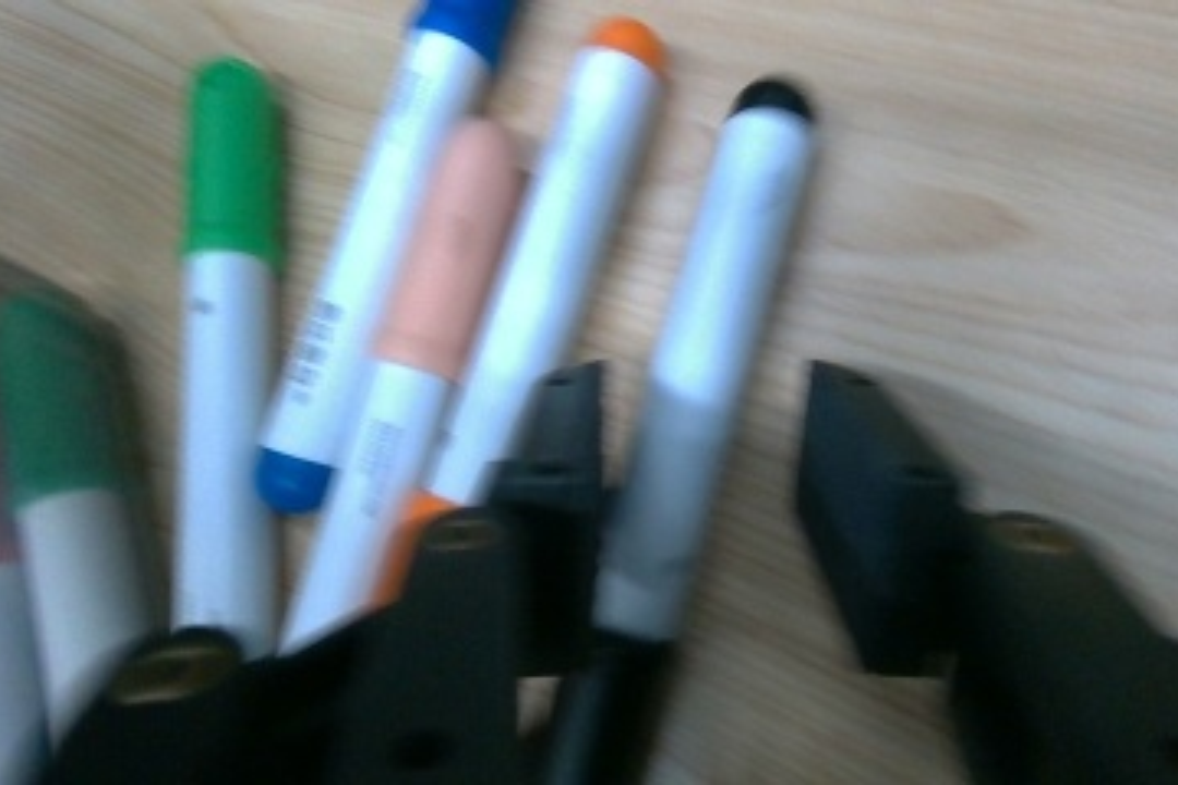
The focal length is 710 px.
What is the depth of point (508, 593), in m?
0.063
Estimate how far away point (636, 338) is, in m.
0.124
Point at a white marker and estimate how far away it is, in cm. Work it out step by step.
Pixel: (705, 351)
Opposite edges: (625, 631), (783, 84)
Size in the image = √((783 - 625)² + (631 - 84)²) = 569 px
Real size ≈ 8.8 cm
Distance from the camera = focal length · real size / size in the image = 710 · 8.8 / 569 = 11.0 cm
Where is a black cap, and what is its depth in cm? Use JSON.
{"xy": [770, 89], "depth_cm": 11.4}
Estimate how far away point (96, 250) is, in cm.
16.1
